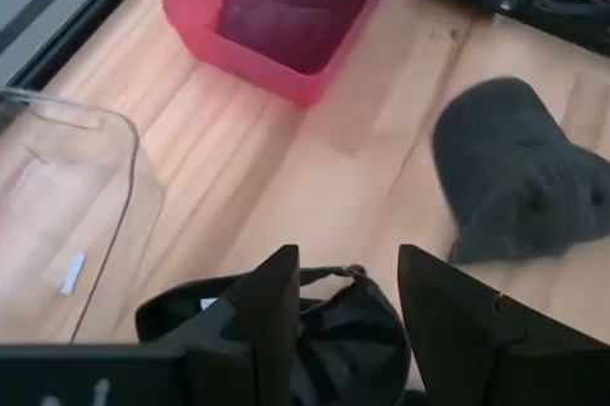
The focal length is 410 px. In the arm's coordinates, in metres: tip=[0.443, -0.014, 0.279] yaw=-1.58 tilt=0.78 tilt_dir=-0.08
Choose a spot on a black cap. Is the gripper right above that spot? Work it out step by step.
Black cap: pixel (317, 344)
Spot straight below the gripper: (307, 345)
Gap right in the image ≈ 0.009 m
Gap up in the image ≈ 0.001 m
Image right, in the arm's axes = (cos(yaw), sin(yaw)) = (cos(-1.58), sin(-1.58)) = (-0.009, -1.000)
Image up, in the arm's axes = (-sin(yaw), cos(yaw)) = (1.000, -0.009)
Move = gap right × image right + gap up × image up = 0.009 × (-0.009, -1.000) + 0.001 × (1.000, -0.009) = (0.001, -0.009) m
Goal = tip + move = (0.443, -0.014) + (0.001, -0.009) = (0.444, -0.023) m
Distance to move = √(0.001² + (-0.009)²) = 0.009 m
Lined up (within 0.02 m)? 0.009 < 0.02, so yes
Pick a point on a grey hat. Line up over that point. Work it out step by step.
Grey hat: pixel (525, 178)
Spot straight below the gripper: (307, 345)
Gap right in the image ≈ 0.186 m
Gap up in the image ≈ 0.130 m
Image right, in the arm's axes = (cos(yaw), sin(yaw)) = (cos(-1.58), sin(-1.58)) = (-0.009, -1.000)
Image up, in the arm's axes = (-sin(yaw), cos(yaw)) = (1.000, -0.009)
Move = gap right × image right + gap up × image up = 0.186 × (-0.009, -1.000) + 0.130 × (1.000, -0.009) = (0.128, -0.187) m
Goal = tip + move = (0.443, -0.014) + (0.128, -0.187) = (0.571, -0.201) m
Distance to move = √(0.128² + (-0.187)²) = 0.227 m
Lined up already (within 0.02 m)? 0.227 ≥ 0.02, so no
